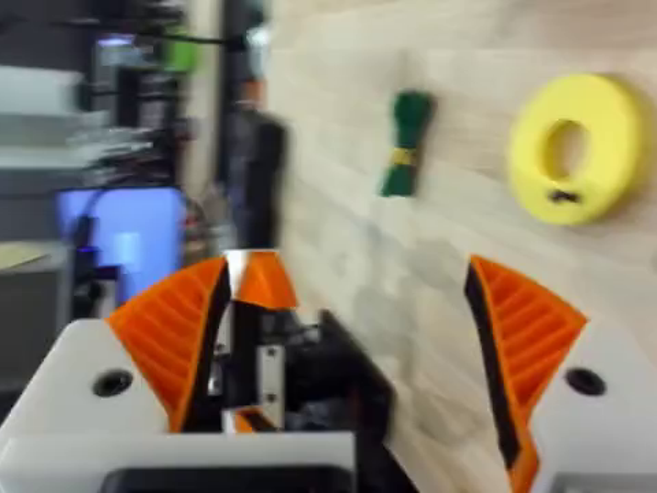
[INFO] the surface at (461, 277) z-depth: 42.0 cm.
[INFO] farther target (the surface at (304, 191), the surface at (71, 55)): The surface at (71, 55).
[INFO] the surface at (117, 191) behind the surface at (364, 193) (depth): 95.8 cm.
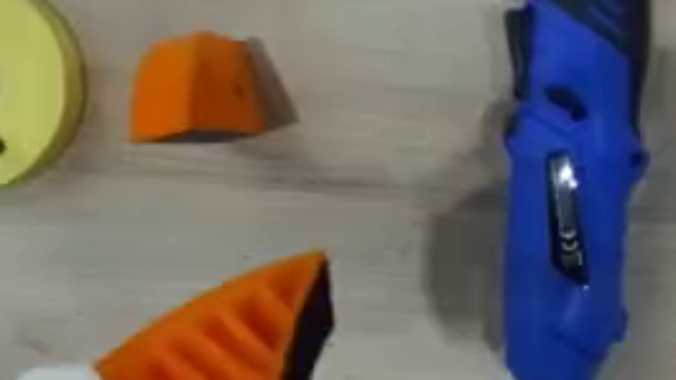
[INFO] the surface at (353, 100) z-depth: 39.6 cm.
